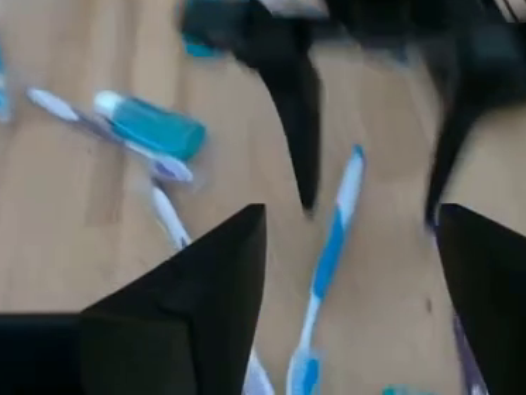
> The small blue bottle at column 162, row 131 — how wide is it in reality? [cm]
3.4
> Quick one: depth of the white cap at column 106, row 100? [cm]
35.8
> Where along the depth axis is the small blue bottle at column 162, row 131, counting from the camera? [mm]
345
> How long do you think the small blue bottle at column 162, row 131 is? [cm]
9.2
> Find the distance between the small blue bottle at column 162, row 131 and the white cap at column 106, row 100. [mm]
56
